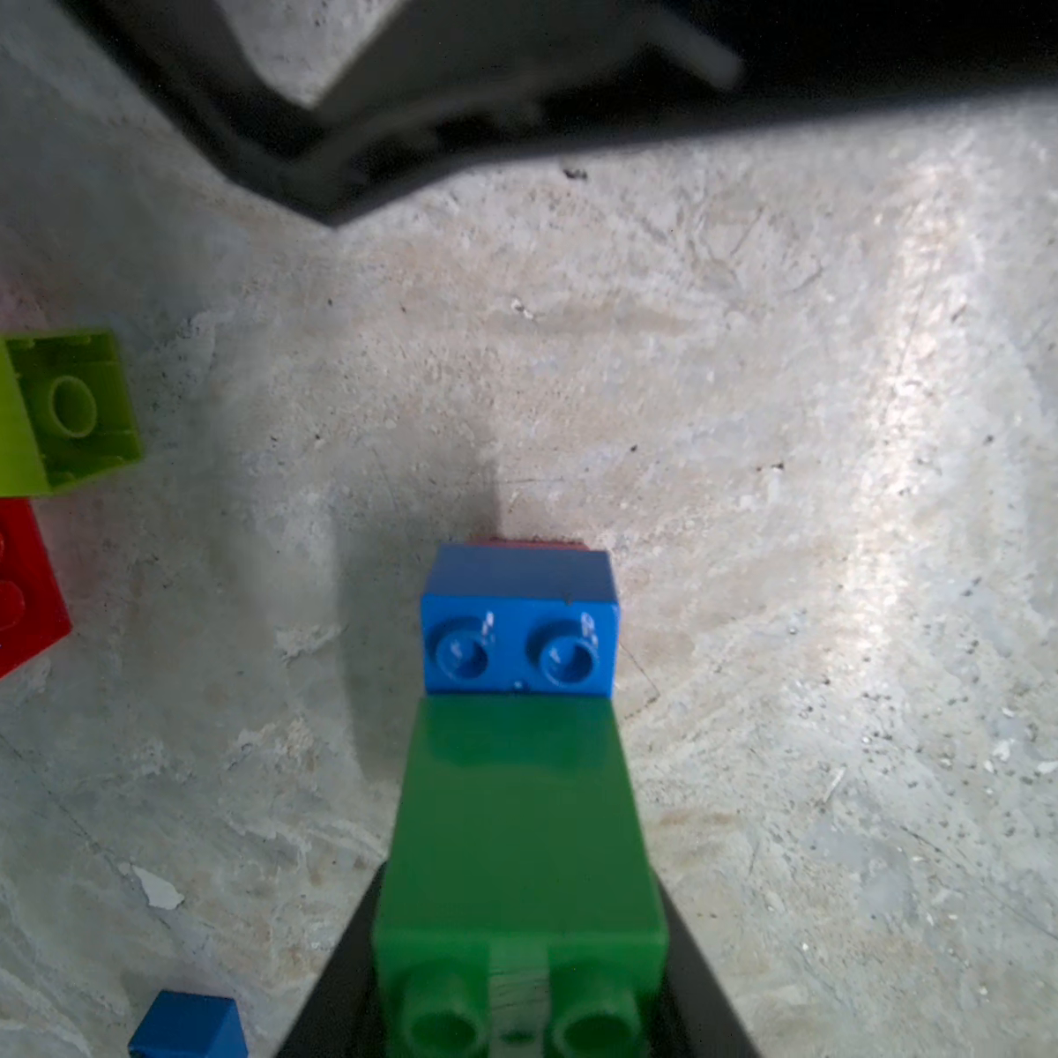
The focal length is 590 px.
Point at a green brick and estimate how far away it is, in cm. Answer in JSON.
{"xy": [517, 923], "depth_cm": 6.2}
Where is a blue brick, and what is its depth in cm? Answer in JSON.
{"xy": [517, 607], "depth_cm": 9.1}
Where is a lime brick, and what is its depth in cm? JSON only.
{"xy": [35, 406], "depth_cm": 12.5}
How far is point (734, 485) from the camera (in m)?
0.140
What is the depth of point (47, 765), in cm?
19.6
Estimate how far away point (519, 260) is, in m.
0.127
